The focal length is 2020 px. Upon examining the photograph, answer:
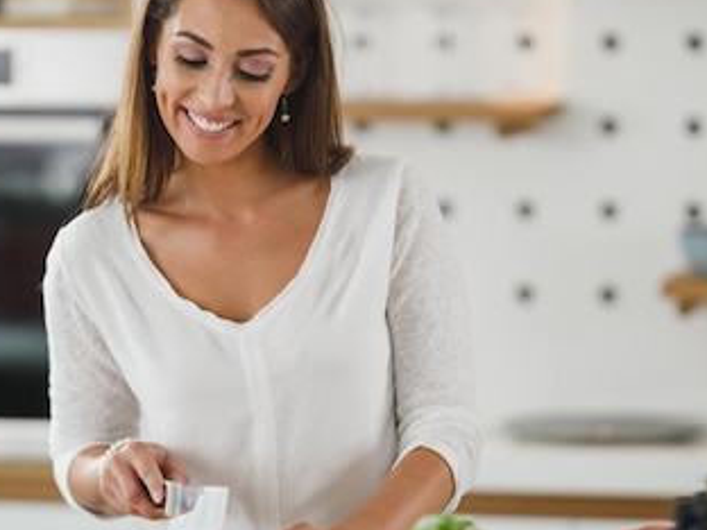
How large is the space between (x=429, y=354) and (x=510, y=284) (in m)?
1.61

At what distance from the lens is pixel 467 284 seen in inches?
160

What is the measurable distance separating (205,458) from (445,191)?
1697 mm

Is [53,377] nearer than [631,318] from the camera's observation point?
Yes

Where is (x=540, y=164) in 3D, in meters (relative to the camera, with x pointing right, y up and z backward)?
(0.37, 0.20, -4.04)

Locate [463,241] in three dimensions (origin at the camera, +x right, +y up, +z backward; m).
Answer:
(0.22, 0.05, -4.07)

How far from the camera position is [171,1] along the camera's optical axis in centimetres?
238

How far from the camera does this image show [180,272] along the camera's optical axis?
249 centimetres

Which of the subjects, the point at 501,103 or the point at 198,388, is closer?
the point at 198,388

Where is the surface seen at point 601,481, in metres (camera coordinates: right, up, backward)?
(0.44, -0.39, -3.60)

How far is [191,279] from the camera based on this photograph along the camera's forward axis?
2.48m

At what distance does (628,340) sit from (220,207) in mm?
1671

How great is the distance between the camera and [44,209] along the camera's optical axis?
3728 millimetres

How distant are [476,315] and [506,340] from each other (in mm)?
78

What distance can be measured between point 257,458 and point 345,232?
298 mm

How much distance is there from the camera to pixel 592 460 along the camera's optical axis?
3.60 metres

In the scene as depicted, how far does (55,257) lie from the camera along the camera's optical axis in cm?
249

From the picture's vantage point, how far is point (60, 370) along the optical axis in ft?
8.20

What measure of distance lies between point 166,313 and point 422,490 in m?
0.39

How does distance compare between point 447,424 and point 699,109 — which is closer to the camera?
point 447,424

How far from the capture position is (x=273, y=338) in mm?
2436
